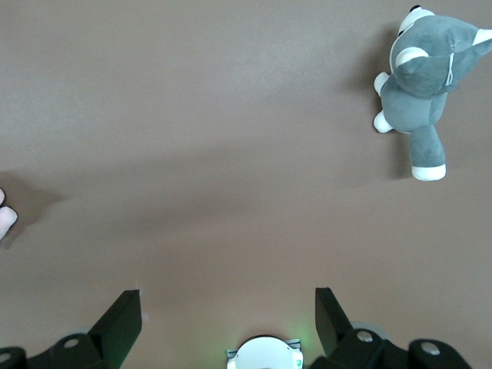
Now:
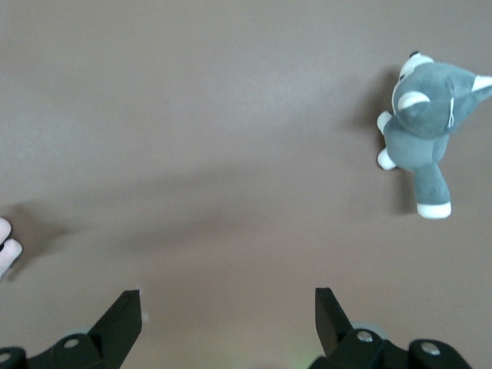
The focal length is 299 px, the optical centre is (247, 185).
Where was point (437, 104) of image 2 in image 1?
[435, 59]
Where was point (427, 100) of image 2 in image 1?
[426, 55]
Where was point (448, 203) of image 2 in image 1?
[443, 165]
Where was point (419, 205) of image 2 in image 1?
[414, 168]
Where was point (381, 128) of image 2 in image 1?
[378, 90]
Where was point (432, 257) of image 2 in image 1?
[425, 221]
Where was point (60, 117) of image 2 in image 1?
[47, 80]
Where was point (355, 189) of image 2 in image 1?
[350, 153]
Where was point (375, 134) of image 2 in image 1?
[372, 96]
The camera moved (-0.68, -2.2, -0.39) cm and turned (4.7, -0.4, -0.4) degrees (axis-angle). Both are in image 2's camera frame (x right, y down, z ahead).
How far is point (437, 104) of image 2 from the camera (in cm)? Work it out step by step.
Same point in image 1: (435, 59)
Lens distortion: small
Corrected for the turn = (435, 59) rotated by (-4.7, 0.4, 0.4) degrees = (433, 88)
Parallax in y = 88 - 104 = -16 px
Pixels from centre = 88 - 185 = -97 px
Depth = (focal length · move down - pixels from centre · move ahead) / parallax = (299 · (-2.2) - (-97) · (-0.39)) / (-16) = (-657.8 - 37.83) / (-16) = -695.63 / (-16) = 43.5 cm
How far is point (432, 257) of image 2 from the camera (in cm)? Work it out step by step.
Same point in image 1: (425, 221)
Lens distortion: small
Corrected for the turn = (425, 221) rotated by (-4.7, 0.4, 0.4) degrees = (430, 248)
Parallax in y = 248 - 257 = -9 px, too small to triangulate
Depth ≈ 63.5 cm
